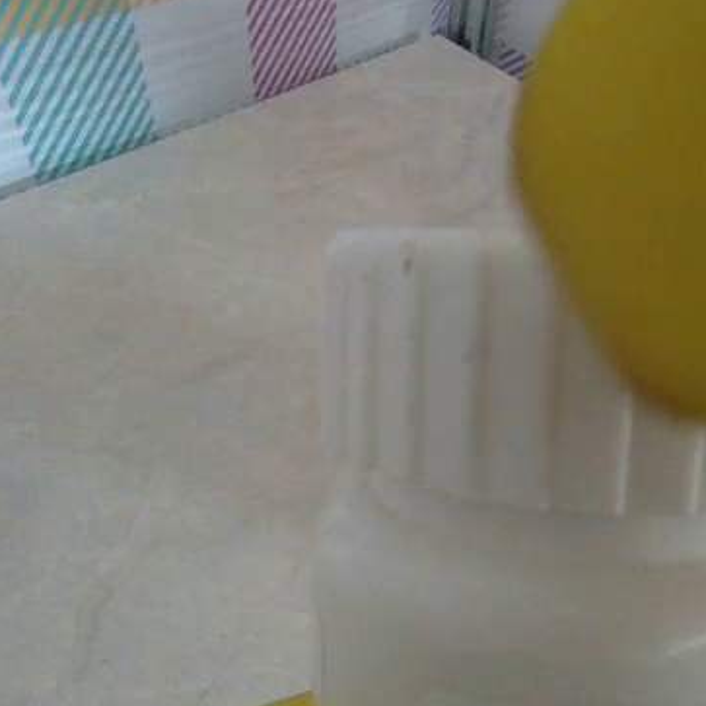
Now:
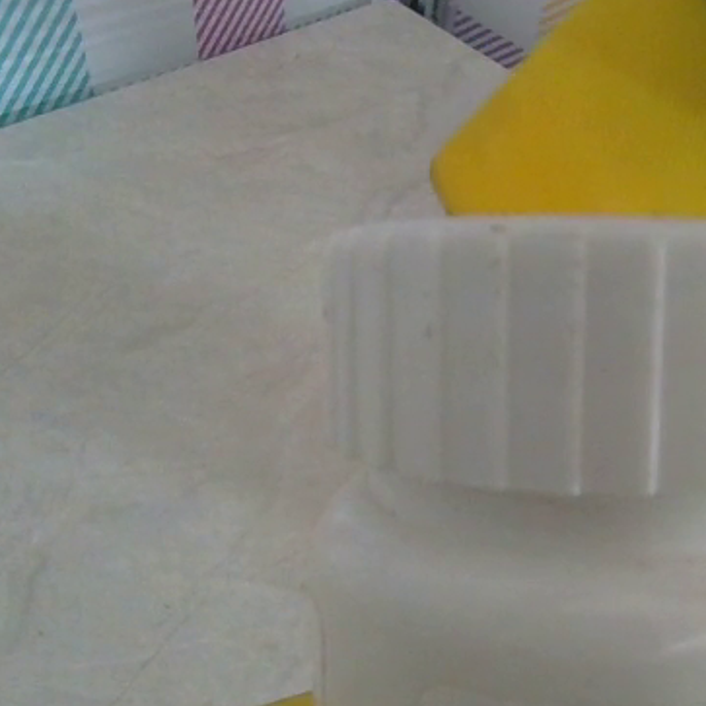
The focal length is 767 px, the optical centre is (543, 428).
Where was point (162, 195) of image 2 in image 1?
[220, 233]
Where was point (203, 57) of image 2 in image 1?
[259, 98]
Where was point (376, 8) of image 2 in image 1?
[423, 45]
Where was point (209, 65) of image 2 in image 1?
[265, 105]
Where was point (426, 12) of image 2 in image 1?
[472, 47]
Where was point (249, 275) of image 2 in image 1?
[303, 308]
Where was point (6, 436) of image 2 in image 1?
[74, 469]
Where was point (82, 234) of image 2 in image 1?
[145, 272]
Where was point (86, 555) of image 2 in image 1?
[148, 585]
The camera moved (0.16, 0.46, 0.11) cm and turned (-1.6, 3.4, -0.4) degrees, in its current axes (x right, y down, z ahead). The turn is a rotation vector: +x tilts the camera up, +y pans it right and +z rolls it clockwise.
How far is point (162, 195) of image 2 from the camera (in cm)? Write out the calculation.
In image 1: (220, 233)
Lens distortion: small
Corrected for the turn = (220, 233) rotated by (1.6, -3.4, 0.4) degrees = (164, 202)
Disparity in y = 202 - 195 = 7 px, too small to triangulate
Depth by eye ~ 45.9 cm
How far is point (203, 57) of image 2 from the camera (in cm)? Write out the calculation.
In image 1: (259, 98)
Lens distortion: small
Corrected for the turn = (259, 98) rotated by (1.6, -3.4, 0.4) degrees = (204, 62)
Disparity in y = 62 - 57 = 5 px, too small to triangulate
Depth by eye ~ 56.4 cm
